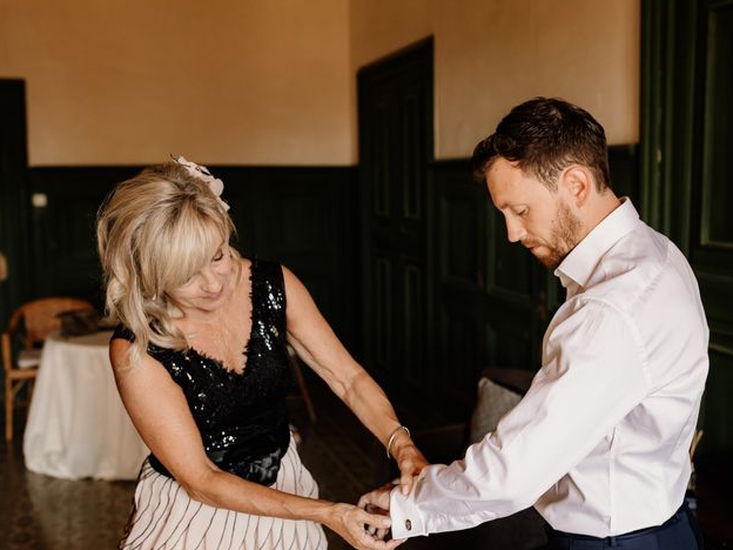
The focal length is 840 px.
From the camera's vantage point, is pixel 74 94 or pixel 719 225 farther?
pixel 74 94

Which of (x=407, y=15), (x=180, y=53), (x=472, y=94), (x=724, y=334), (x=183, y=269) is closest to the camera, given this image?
(x=183, y=269)

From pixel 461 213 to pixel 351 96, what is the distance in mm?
2572

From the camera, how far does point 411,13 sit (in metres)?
5.83

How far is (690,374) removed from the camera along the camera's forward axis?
159cm

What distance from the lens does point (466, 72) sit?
5033 mm

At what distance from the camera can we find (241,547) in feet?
6.74

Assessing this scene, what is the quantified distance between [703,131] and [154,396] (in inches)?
88.2

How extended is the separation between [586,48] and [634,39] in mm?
347

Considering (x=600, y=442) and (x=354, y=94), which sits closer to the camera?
(x=600, y=442)

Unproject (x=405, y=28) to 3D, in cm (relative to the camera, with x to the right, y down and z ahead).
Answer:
(28, -175, 596)

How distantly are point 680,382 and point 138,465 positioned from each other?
13.7 feet

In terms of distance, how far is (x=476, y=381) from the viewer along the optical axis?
5.20 m

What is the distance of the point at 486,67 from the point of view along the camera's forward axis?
478 centimetres

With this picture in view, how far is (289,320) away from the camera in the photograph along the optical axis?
2.26 meters

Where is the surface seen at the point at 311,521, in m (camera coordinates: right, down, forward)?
(-0.13, 0.61, 2.07)

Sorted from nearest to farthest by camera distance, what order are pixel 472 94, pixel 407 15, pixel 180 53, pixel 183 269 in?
pixel 183 269, pixel 472 94, pixel 407 15, pixel 180 53

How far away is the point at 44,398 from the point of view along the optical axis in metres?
5.38

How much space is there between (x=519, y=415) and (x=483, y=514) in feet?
0.83

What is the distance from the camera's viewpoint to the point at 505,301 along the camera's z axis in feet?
15.3

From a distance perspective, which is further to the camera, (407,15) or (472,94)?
(407,15)

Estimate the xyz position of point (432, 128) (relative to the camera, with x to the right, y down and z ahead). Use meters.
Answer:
(0.44, -0.97, 5.58)

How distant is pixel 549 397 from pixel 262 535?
36.0 inches
